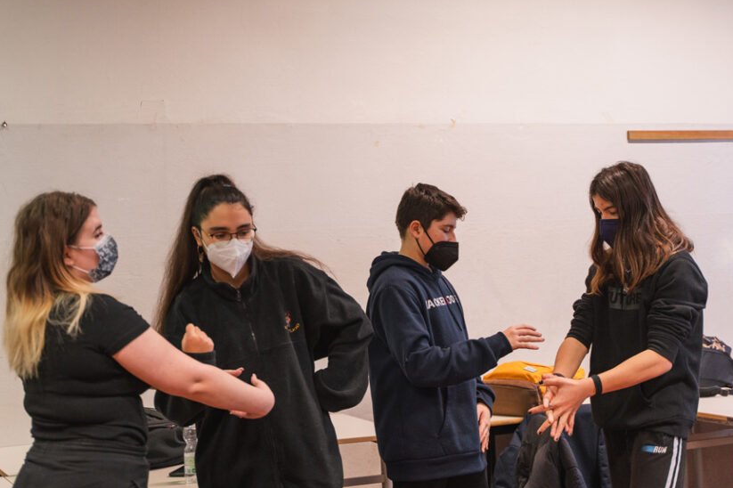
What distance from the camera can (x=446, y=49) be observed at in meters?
4.32

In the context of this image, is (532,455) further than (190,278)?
Yes

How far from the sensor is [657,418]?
7.36ft

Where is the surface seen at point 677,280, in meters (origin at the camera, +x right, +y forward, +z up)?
(0.95, 2.26, -0.11)

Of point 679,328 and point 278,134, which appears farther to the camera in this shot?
point 278,134

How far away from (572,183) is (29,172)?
301 centimetres

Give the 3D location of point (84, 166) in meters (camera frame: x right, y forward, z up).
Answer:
(-1.40, 3.68, 0.39)

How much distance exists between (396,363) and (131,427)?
41.9 inches

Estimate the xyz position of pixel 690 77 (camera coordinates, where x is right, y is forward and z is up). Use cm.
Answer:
(208, 477, 107)

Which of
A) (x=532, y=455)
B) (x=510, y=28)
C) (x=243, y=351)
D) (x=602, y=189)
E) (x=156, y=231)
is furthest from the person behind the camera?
(x=510, y=28)

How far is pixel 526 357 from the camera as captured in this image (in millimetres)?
4476

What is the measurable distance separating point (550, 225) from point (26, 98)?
2.95 metres

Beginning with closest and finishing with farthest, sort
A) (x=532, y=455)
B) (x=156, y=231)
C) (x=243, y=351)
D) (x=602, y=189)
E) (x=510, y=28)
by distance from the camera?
1. (x=243, y=351)
2. (x=602, y=189)
3. (x=532, y=455)
4. (x=156, y=231)
5. (x=510, y=28)

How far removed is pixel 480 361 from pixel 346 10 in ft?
8.14

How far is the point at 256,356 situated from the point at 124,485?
0.48 metres

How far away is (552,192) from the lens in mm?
4466

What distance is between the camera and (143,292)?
377 centimetres

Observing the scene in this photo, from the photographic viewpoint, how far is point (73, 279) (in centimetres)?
171

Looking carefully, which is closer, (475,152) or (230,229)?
(230,229)

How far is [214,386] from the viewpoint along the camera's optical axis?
1.70 m

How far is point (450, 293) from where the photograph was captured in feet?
9.04

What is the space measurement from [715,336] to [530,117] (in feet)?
5.96

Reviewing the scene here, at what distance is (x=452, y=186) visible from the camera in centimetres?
430
